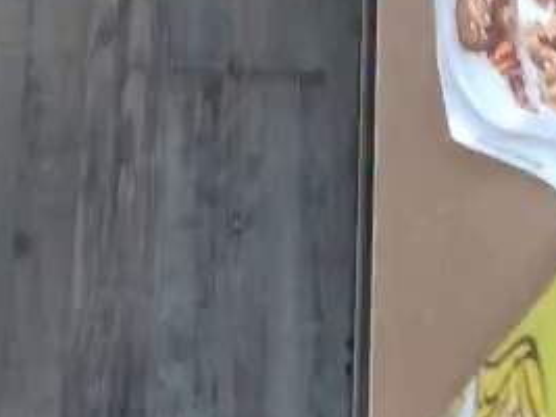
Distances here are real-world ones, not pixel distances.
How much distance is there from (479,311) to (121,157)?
0.817m

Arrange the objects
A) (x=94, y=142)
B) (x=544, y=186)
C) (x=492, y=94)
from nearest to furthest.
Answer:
(x=492, y=94), (x=544, y=186), (x=94, y=142)

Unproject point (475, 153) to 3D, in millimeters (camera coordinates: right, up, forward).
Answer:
(46, 13, 289)

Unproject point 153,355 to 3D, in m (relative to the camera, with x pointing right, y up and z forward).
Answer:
(-0.099, -0.117, 1.013)

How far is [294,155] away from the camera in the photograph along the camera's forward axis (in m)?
1.066

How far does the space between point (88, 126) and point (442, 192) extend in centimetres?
82.2

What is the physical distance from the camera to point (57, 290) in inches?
40.75

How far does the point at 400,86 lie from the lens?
296mm

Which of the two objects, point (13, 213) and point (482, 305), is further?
point (13, 213)

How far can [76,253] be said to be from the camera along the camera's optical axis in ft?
3.430

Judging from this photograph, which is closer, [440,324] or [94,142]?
[440,324]

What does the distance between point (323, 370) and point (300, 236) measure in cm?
11.4

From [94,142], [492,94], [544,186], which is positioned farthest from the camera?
[94,142]

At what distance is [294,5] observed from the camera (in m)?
1.114

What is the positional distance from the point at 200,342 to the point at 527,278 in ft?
2.464

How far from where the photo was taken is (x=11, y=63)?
1106 millimetres

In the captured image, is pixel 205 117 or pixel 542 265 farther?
pixel 205 117

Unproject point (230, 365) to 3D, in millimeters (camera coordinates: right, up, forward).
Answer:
(-39, -125, 1006)

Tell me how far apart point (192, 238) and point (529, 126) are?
2.610 feet

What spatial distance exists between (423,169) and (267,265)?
74.9 cm

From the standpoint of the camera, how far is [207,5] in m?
1.117

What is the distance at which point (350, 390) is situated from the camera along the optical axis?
3.265 ft

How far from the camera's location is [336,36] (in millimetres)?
1102
